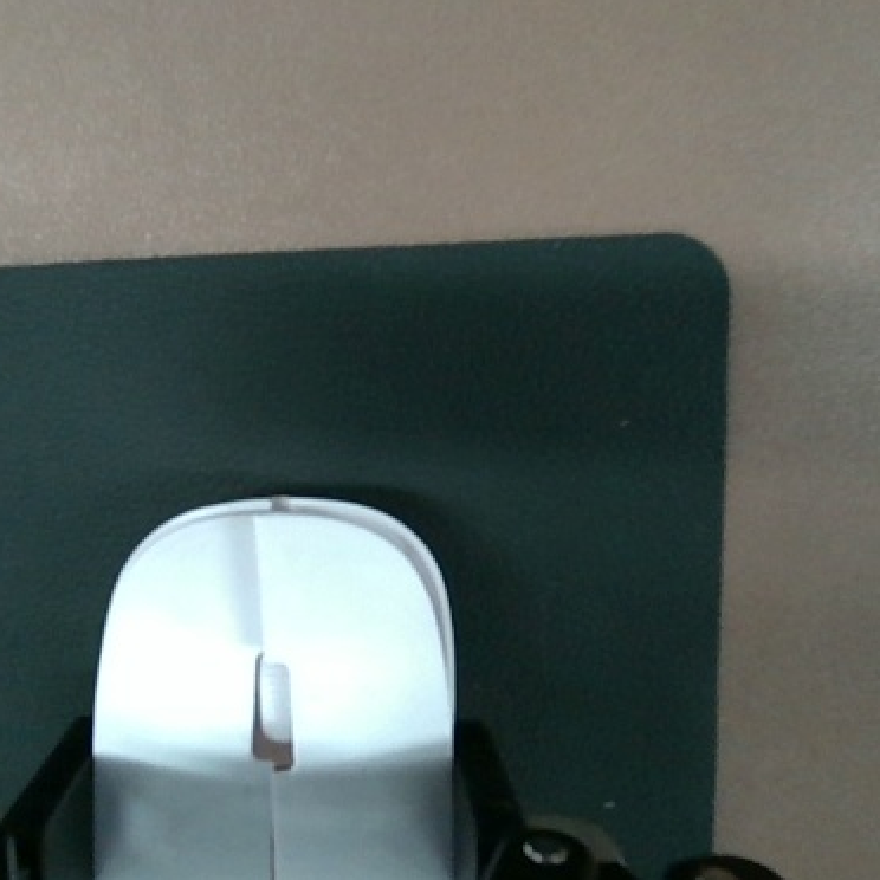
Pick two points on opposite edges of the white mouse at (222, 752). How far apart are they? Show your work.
Real size ≈ 5.3 cm
Edge pixels: (95, 752), (450, 752)
Apparent size = 450 - 95 = 355 px
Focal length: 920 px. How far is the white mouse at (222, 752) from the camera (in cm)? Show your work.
Distance = focal length * real size / apparent size = 920 * 5.3 / 355 = 13.7 cm
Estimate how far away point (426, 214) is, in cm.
15.9
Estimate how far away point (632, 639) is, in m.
0.170
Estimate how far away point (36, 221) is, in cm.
16.2
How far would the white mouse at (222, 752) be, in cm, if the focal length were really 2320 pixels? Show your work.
Distance = focal length * real size / apparent size = 2320 * 5.3 / 355 = 34.6 cm
